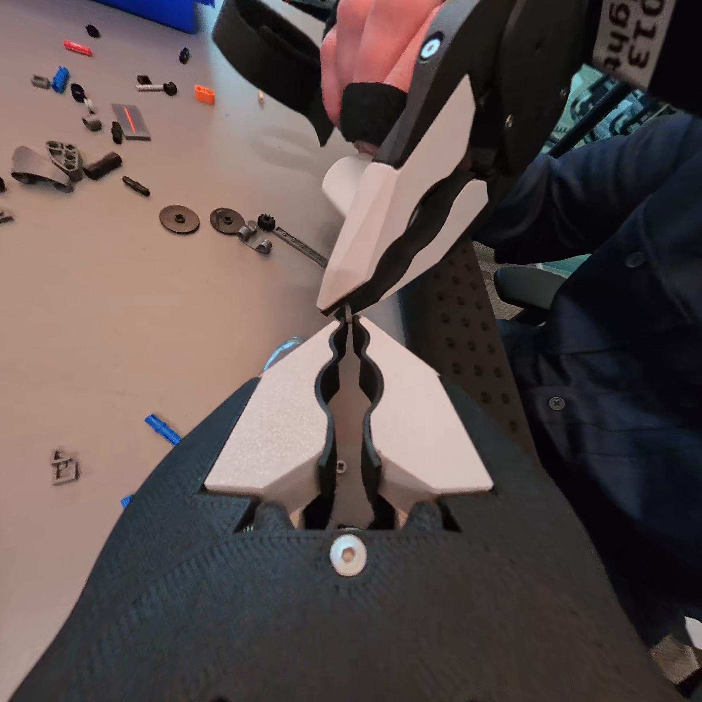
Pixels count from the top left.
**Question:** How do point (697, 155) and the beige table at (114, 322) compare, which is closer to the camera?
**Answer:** beige table at (114, 322)

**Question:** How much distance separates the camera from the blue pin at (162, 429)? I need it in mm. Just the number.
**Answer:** 151

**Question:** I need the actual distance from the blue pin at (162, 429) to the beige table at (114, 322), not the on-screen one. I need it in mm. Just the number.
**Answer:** 69

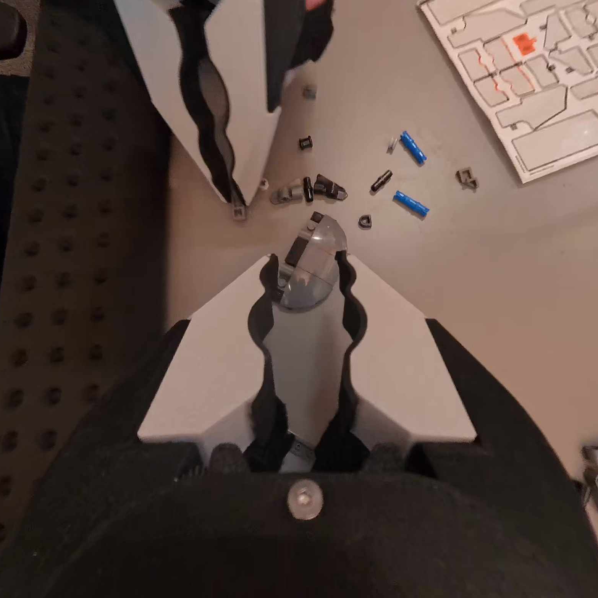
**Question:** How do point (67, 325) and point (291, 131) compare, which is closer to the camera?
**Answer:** point (67, 325)

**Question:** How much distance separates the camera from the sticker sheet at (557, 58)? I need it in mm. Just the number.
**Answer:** 197

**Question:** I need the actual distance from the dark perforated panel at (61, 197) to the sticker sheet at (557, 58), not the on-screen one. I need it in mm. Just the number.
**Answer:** 339

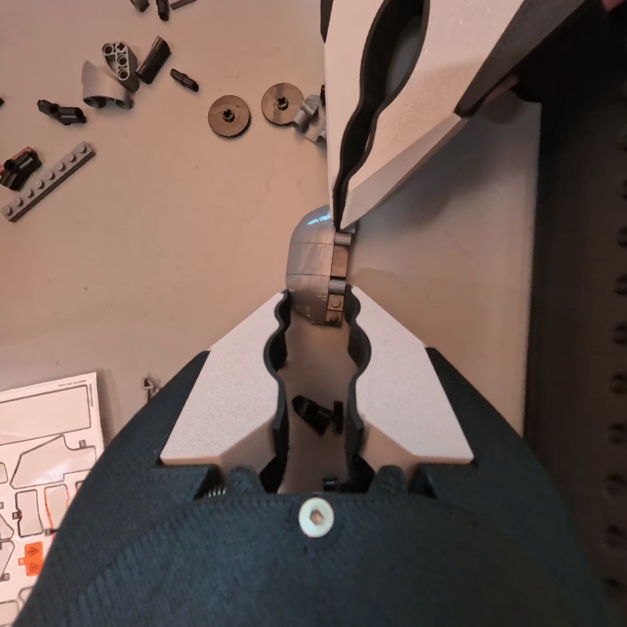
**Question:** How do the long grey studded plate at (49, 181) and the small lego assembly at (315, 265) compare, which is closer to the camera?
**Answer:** small lego assembly

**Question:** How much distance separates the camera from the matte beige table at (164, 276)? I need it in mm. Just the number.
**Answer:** 163

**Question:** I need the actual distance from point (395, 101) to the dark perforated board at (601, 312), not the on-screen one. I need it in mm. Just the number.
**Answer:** 126

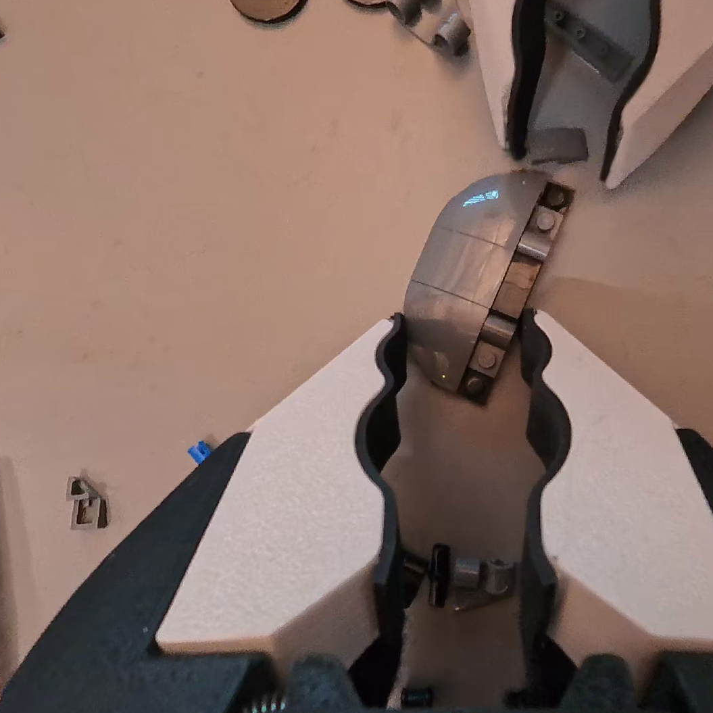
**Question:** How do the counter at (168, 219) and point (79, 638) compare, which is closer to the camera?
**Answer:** point (79, 638)

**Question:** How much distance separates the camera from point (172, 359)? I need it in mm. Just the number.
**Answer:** 173

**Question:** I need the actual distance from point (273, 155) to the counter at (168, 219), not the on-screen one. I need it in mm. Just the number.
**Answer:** 36

